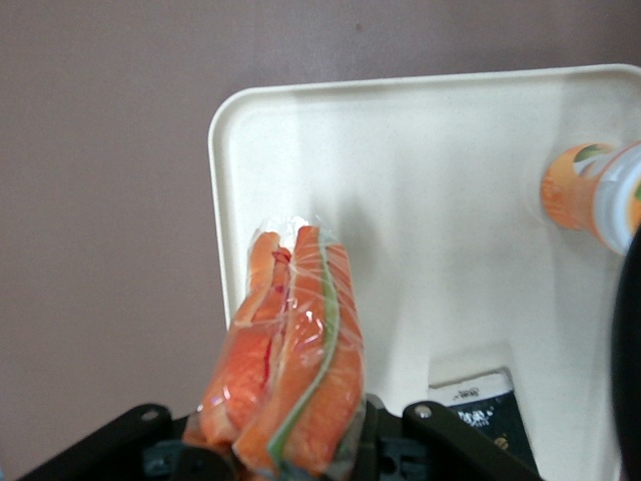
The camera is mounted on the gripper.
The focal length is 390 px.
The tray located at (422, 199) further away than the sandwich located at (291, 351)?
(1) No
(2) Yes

2

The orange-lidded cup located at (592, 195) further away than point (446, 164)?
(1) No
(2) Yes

1

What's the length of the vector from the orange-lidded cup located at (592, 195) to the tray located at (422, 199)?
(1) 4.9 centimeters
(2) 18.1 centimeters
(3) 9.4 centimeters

3

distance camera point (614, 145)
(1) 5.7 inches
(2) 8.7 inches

2

